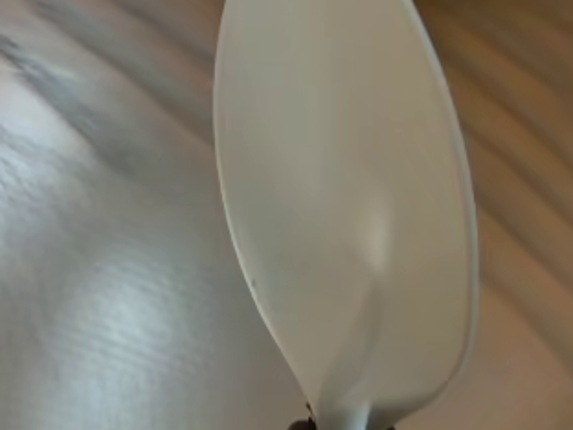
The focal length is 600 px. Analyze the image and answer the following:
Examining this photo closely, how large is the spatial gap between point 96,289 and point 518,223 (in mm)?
115

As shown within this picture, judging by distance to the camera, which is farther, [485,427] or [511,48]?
[485,427]

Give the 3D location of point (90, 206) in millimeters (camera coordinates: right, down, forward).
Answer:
(-46, -2, 145)

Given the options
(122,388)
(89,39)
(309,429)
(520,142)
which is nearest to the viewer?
(309,429)

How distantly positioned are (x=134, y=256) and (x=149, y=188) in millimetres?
20

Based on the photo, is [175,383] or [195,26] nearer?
[195,26]

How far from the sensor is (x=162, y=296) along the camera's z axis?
0.525ft

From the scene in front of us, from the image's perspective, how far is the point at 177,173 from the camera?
144 mm

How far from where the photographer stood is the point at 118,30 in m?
0.127

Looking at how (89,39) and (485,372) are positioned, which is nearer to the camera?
(89,39)

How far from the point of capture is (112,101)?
13.4 centimetres

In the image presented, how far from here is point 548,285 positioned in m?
0.174

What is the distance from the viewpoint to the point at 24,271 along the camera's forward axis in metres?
0.152

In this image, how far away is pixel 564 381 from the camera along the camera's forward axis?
19.6 centimetres

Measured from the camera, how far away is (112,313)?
0.161 meters

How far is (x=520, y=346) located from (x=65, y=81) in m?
0.151

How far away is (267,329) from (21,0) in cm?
10.0

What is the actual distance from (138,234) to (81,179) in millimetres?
19

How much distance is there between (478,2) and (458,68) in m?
0.015

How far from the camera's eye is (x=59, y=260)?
151 millimetres

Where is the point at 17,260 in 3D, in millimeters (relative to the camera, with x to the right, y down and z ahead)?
(-65, 11, 150)

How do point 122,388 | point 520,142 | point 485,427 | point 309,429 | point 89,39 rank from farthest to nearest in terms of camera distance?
1. point 485,427
2. point 122,388
3. point 520,142
4. point 89,39
5. point 309,429

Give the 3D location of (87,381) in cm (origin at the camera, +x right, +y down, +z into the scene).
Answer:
(-5.6, 4.7, 17.1)
